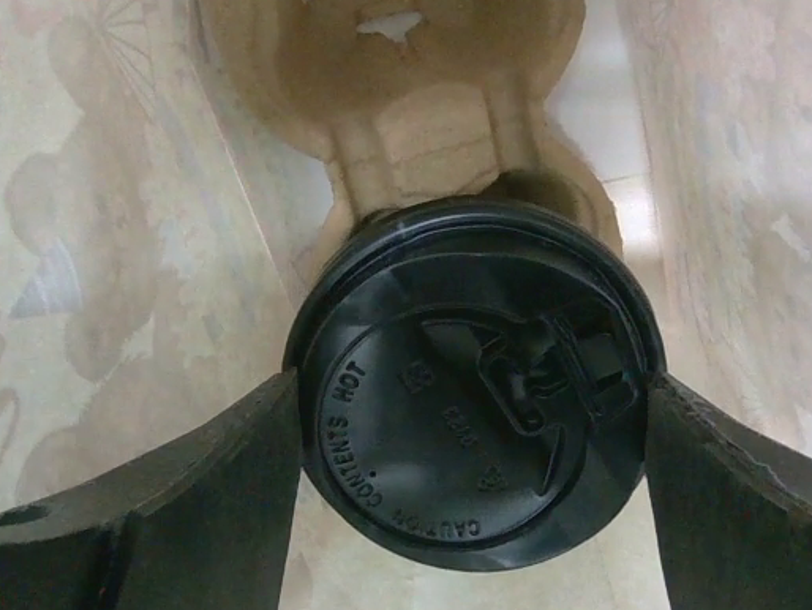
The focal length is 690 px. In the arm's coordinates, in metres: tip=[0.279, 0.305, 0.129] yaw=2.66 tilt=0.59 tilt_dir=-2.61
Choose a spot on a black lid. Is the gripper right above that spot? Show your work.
Black lid: pixel (473, 351)
Going straight down, the gripper lands at: (474, 384)
Gap right in the picture ≈ -0.003 m
Gap up in the picture ≈ 0.013 m
Picture right, in the arm's axes = (cos(yaw), sin(yaw)) = (cos(2.66), sin(2.66)) = (-0.886, 0.463)
Picture up, in the arm's axes = (-sin(yaw), cos(yaw)) = (-0.463, -0.886)
Move = gap right · picture right + gap up · picture up = -0.003 · (-0.886, 0.463) + 0.013 · (-0.463, -0.886) = (-0.003, -0.013) m
Goal = tip + move = (0.279, 0.305) + (-0.003, -0.013) = (0.276, 0.292) m
Distance to move = √((-0.003)² + (-0.013)²) = 0.013 m
Lined up (within 0.02 m)? 0.013 < 0.02, so yes
